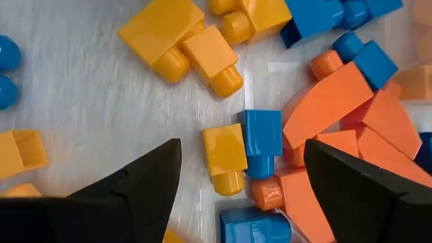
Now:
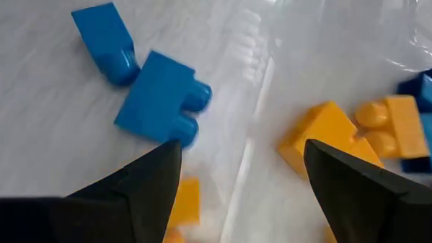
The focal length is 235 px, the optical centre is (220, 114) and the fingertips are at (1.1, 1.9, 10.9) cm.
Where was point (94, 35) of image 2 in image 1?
out of view
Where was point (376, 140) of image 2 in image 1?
[226, 24]
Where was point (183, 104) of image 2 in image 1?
out of view
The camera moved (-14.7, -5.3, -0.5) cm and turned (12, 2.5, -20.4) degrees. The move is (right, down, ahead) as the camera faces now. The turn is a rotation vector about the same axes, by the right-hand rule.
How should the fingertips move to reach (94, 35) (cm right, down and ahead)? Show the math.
Same point in image 1: out of view, so can't triangulate
Depth ≈ 16.8 cm
Right of the camera = (x - centre x) × depth / focal length = (94 - 220) × 16.8 / 235 = -9.0 cm
Down from the camera = (y - centre y) × depth / focal length = (35 - 114) × 16.8 / 235 = -5.6 cm
Offset = (right, down, depth) - fingertips = (-9.0, -5.6, 16.8) - (1.1, 1.9, 10.9) = (-10.1, -7.5, 5.9) cm
Between the fingers? no
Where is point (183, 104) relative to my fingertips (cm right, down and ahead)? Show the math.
Same point in image 1: out of view, so can't triangulate
Depth ≈ 18.4 cm
Right of the camera = (x - centre x) × depth / focal length = (183 - 220) × 18.4 / 235 = -2.9 cm
Down from the camera = (y - centre y) × depth / focal length = (104 - 114) × 18.4 / 235 = -0.8 cm
Offset = (right, down, depth) - fingertips = (-2.9, -0.8, 18.4) - (1.1, 1.9, 10.9) = (-4.0, -2.7, 7.5) cm
Between the fingers? no
